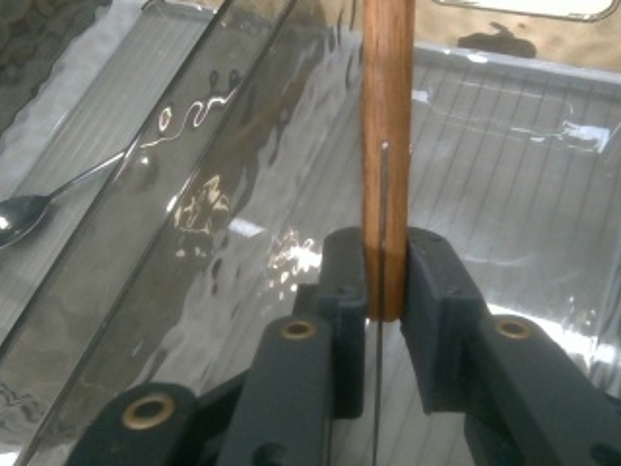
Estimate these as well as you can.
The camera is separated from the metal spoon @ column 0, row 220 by 26 centimetres.
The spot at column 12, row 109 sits 30 centimetres from the camera.
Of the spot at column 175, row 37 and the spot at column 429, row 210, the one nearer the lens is the spot at column 429, row 210.
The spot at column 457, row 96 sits 22 centimetres from the camera.
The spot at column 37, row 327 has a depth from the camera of 15 centimetres.
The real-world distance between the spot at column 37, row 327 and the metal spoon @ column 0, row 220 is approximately 14 centimetres.
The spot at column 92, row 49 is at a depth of 31 centimetres.
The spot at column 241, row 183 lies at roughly 18 centimetres from the camera.
